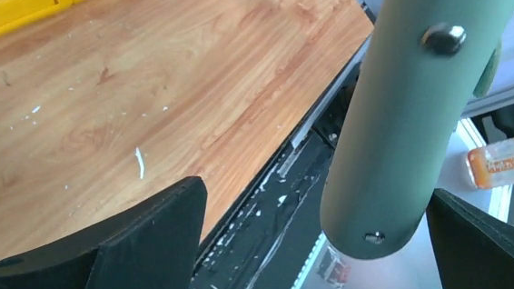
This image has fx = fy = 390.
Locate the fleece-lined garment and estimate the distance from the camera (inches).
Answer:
There isn't a fleece-lined garment in this view.
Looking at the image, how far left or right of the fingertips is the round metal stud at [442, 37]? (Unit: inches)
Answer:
Right: 1.0 inches.
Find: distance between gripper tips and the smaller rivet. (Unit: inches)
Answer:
1.6 inches.
